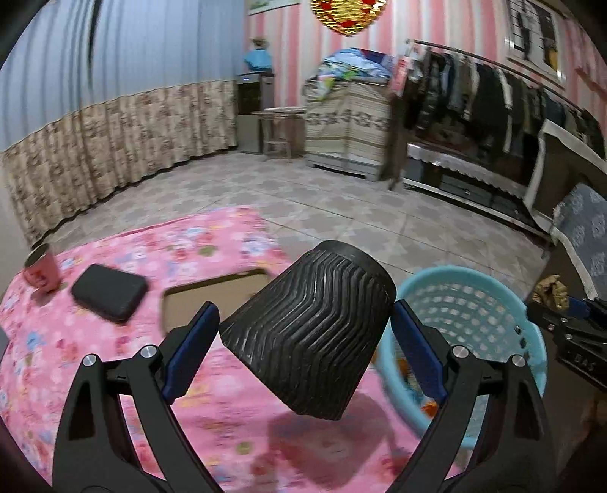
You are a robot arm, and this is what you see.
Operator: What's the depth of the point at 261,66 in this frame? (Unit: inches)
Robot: Looks like 83.5 in.
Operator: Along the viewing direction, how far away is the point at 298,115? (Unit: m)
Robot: 2.262 m or so.
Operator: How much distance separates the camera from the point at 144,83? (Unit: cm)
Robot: Its depth is about 150.3 cm.
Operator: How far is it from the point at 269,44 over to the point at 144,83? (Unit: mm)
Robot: About 1537 mm apart.
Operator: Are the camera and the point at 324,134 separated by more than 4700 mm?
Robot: No
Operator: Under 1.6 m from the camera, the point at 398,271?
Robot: Yes
